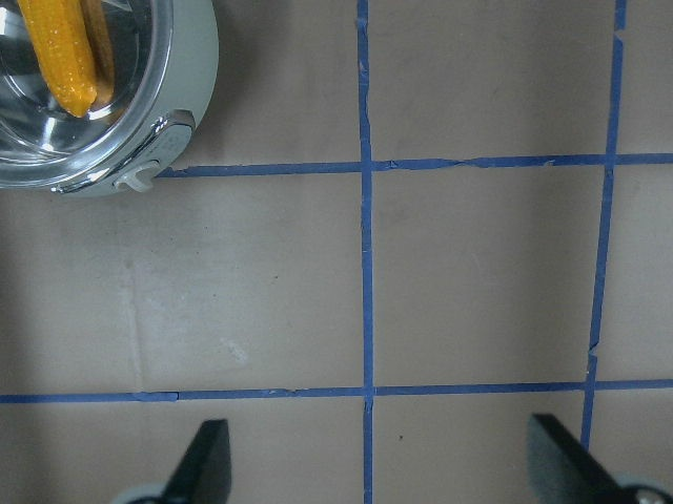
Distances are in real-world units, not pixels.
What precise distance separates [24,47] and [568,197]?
0.516 meters

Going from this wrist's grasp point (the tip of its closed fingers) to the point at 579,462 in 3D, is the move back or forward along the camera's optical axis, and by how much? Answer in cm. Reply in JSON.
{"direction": "back", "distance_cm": 4.3}

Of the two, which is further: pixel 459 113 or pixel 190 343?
pixel 190 343

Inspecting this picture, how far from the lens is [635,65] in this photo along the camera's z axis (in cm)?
45.1

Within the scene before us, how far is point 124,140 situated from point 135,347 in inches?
10.12

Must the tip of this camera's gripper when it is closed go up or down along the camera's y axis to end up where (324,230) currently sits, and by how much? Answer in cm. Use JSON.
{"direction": "up", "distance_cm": 7.8}

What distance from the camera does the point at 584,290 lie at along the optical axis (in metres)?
0.497

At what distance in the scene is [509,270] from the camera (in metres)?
0.493

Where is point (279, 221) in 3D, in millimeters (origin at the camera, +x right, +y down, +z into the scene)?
(-64, -28, 485)

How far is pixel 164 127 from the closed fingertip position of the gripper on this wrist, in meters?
0.287

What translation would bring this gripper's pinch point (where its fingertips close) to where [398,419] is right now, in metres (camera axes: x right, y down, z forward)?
(0.049, 0.126, 0.369)

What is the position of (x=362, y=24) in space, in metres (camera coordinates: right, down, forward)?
(0.018, -0.206, 0.446)

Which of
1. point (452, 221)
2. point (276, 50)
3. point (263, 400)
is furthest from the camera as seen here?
point (263, 400)

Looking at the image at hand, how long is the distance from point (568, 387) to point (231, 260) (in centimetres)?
38.0

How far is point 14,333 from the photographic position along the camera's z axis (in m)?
0.512

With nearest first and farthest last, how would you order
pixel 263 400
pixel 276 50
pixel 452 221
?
pixel 276 50 < pixel 452 221 < pixel 263 400

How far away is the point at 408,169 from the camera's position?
1.554 ft

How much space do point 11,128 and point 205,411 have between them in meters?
0.330

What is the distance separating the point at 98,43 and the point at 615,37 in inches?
18.11

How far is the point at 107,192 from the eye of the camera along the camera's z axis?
16.29 inches

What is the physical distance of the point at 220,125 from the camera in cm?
46.6

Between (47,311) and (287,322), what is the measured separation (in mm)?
251

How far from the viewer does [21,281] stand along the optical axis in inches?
19.69

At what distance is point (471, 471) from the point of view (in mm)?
541

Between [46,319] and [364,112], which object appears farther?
[46,319]

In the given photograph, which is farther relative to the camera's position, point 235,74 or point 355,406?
point 355,406

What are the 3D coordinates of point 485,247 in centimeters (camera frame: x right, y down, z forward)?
(14.3, -0.1, 48.9)
